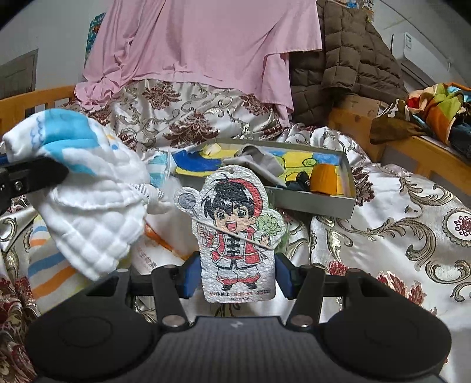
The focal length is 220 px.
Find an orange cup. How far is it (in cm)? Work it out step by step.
Pixel: (323, 178)
Edges: (323, 163), (323, 194)
Apparent size = 194 - 163 = 31 px
Real size ≈ 4.3 cm
Distance = focal length · real size / apparent size = 220 · 4.3 / 31 = 30.5 cm
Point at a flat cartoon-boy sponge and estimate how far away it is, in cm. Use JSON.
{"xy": [235, 232], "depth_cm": 13.3}
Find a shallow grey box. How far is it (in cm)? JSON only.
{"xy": [311, 203], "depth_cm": 30.7}
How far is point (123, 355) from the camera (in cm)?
3.8
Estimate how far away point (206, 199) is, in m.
0.135
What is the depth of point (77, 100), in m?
0.613
